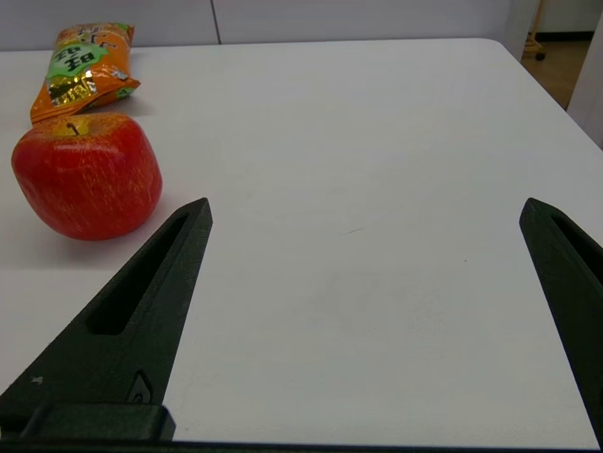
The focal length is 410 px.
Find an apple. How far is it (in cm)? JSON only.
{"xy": [84, 164], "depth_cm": 21.3}
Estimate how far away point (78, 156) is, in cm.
21.2
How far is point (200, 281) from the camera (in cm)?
22.8
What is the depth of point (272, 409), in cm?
16.7
